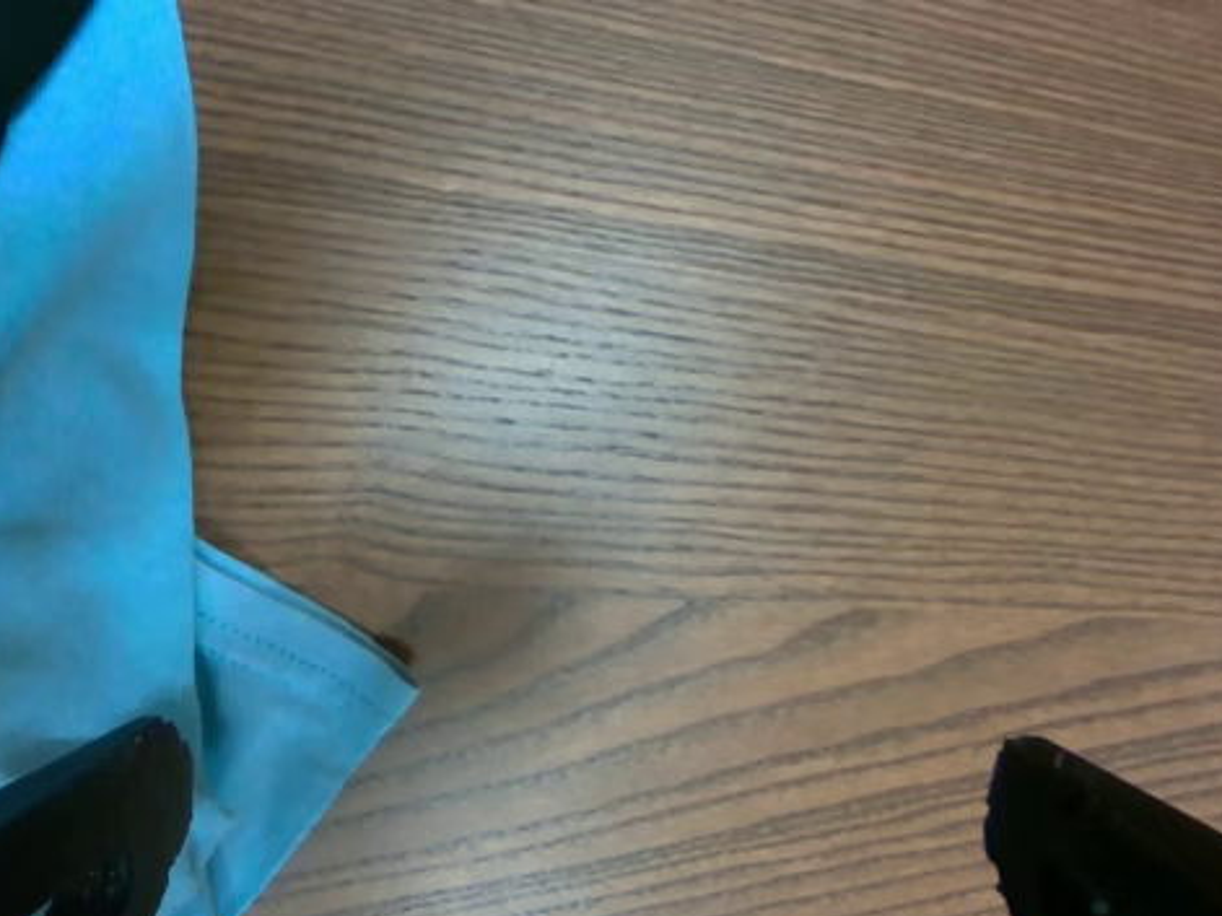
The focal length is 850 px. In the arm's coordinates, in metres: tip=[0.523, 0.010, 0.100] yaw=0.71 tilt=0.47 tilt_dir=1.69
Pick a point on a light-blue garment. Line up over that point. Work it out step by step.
Light-blue garment: at (47, 618)
Spot straight below the gripper: (467, 580)
Error right in the picture ≈ -0.083 m
Error up in the picture ≈ -0.001 m
Picture right, in the arm's axes = (cos(yaw), sin(yaw)) = (cos(0.71), sin(0.71)) = (0.758, 0.652)
Picture up, in the arm's axes = (-sin(yaw), cos(yaw)) = (-0.652, 0.758)
Move = error right × picture right + error up × picture up = -0.083 × (0.758, 0.652) + (-0.001) × (-0.652, 0.758) = (-0.062, -0.055) m
Target = tip + move = (0.523, 0.010) + (-0.062, -0.055) = (0.461, -0.045) m
Length of the move = √((-0.062)² + (-0.055)²) = 0.083 m
Lined up before the move (within 0.02 m)? 0.083 ≥ 0.02, so no
